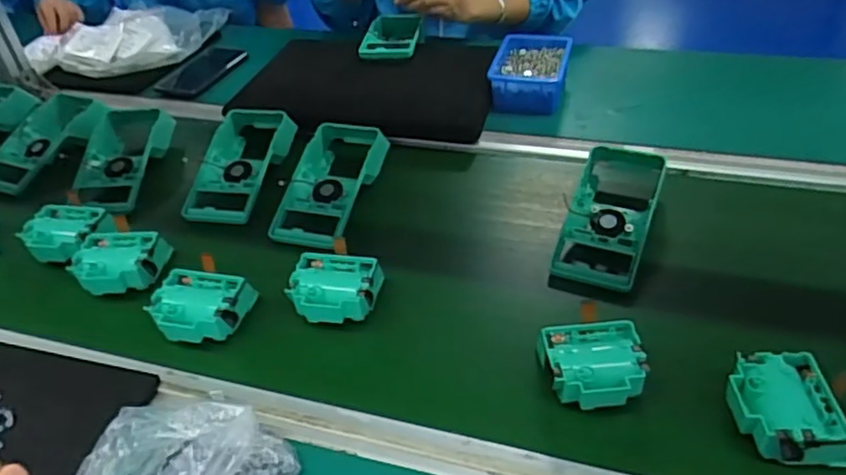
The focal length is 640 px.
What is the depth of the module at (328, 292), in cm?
59.4
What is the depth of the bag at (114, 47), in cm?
107.5
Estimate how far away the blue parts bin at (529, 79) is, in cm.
88.8
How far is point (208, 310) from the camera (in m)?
0.57
